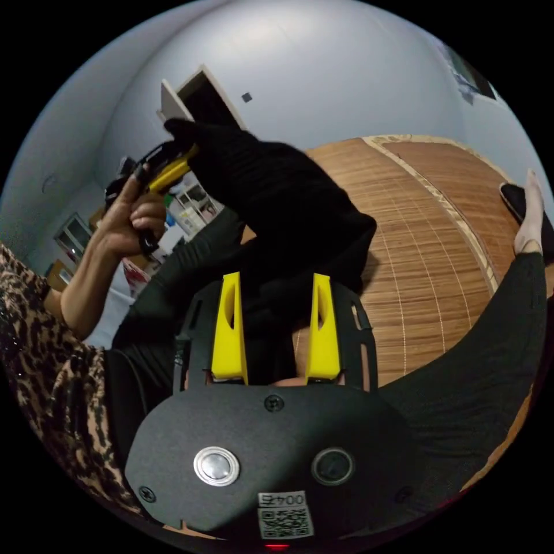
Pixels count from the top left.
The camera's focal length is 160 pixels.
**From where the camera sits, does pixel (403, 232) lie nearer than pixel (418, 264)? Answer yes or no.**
no

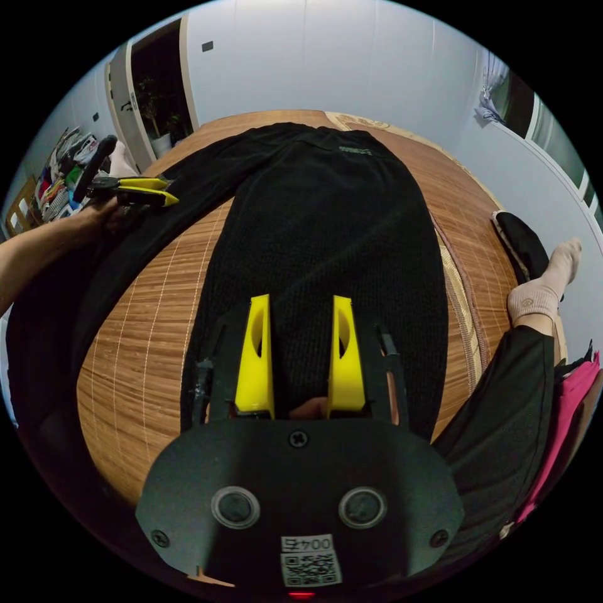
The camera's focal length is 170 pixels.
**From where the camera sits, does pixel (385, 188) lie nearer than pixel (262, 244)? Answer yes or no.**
no

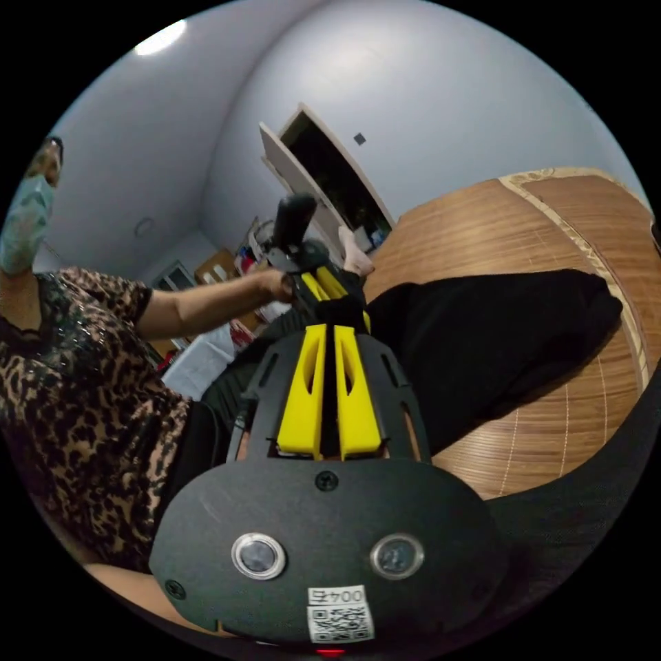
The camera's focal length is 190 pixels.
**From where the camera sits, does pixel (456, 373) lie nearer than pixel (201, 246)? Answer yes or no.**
yes

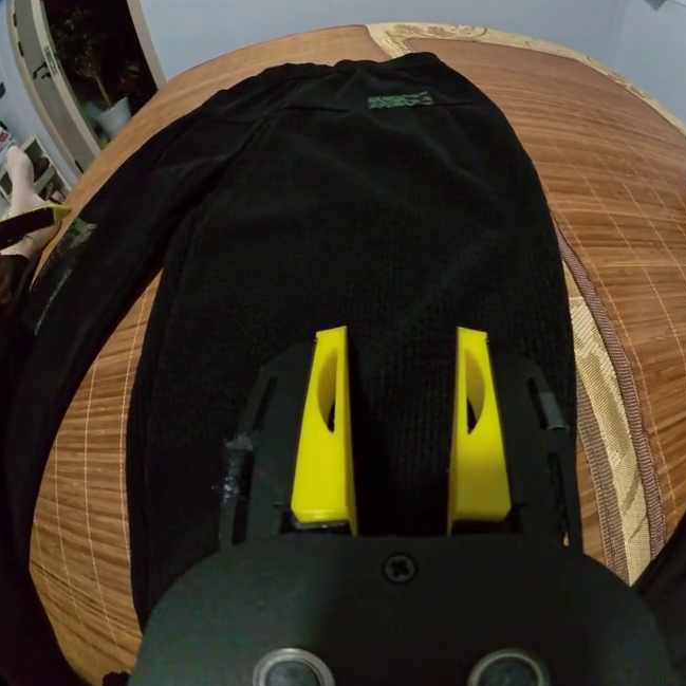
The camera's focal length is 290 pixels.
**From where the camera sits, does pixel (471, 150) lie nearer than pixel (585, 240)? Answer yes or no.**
no

